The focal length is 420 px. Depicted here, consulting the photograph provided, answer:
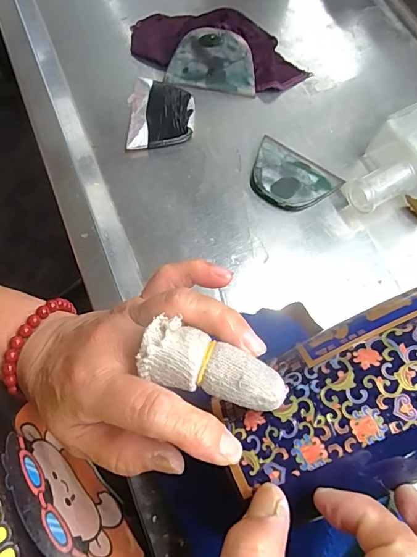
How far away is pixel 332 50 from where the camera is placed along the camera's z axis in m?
0.453

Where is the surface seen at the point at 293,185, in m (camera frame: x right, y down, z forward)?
(0.075, -0.082, 0.369)

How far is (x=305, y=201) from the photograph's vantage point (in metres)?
0.363

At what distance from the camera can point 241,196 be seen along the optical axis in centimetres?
36.9

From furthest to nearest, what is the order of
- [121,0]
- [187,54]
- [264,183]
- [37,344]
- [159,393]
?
[121,0], [187,54], [264,183], [37,344], [159,393]

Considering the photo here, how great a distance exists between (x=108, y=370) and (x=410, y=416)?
0.135m

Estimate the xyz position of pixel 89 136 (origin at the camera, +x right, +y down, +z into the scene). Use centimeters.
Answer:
(-11.1, -13.2, 38.8)

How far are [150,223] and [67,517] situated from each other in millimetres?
220

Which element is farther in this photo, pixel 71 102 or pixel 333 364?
pixel 71 102

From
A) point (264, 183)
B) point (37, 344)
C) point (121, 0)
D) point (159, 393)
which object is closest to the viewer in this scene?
point (159, 393)

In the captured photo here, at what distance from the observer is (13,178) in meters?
1.028

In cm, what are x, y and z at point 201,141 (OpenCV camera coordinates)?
(-0.7, -12.9, 39.3)

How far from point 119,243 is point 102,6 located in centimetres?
29.7

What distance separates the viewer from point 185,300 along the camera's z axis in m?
0.199

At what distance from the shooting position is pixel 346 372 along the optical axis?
192 mm

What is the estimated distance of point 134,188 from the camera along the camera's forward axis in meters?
0.368

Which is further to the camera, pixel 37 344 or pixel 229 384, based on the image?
pixel 37 344

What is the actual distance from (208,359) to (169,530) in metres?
0.140

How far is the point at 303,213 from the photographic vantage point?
36.6cm

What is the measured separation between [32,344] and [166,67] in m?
0.315

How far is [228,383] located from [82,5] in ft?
1.539

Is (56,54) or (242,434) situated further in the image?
(56,54)

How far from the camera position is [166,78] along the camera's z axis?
416 mm
